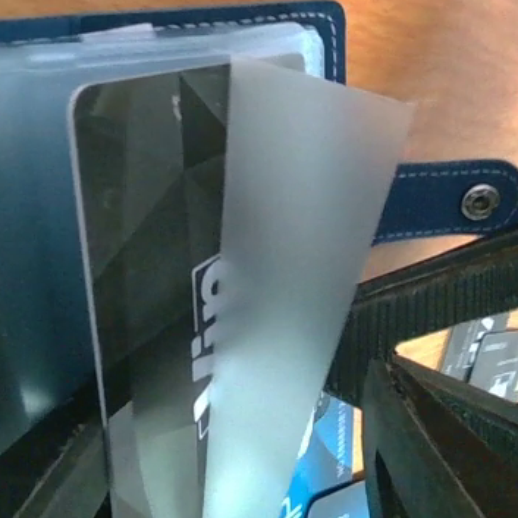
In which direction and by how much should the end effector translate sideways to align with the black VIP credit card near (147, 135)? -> 14mm left.
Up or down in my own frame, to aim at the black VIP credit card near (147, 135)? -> Go up to aim at the black VIP credit card near (147, 135).
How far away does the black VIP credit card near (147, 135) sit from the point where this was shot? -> The camera is 74mm from the black VIP credit card near (147, 135).
